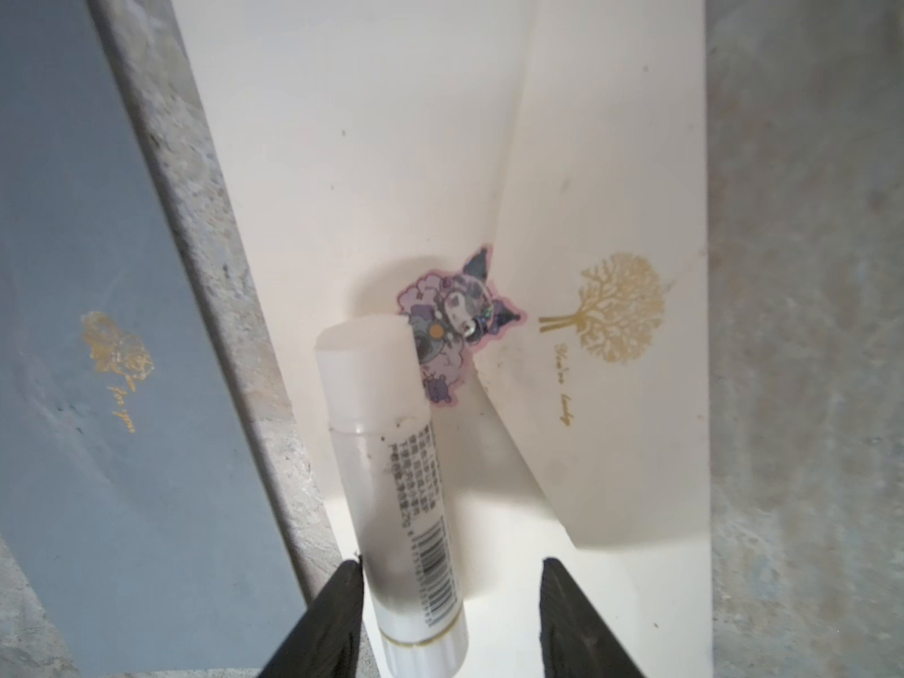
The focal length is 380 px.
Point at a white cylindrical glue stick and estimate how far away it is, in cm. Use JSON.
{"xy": [403, 450], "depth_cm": 8.5}
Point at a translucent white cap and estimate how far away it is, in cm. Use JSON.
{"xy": [433, 657], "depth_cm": 9.5}
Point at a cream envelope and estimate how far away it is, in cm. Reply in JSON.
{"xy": [361, 100], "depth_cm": 8.7}
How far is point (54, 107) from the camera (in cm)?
9.7
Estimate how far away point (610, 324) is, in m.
0.094
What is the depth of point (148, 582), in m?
0.138
